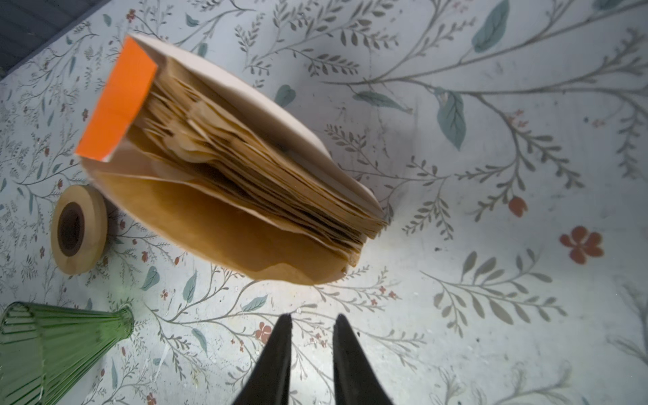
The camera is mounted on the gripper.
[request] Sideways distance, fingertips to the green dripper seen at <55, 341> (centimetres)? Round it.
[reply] Left: 20 centimetres
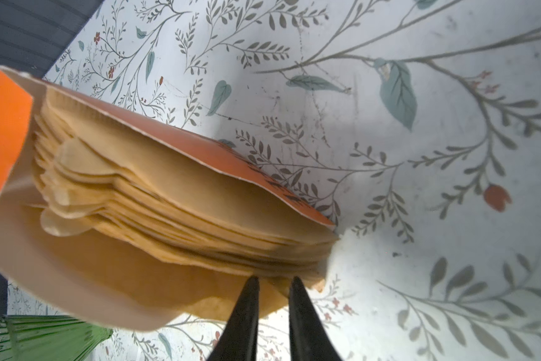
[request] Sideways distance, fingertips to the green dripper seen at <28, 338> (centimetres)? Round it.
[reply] Left: 21 centimetres
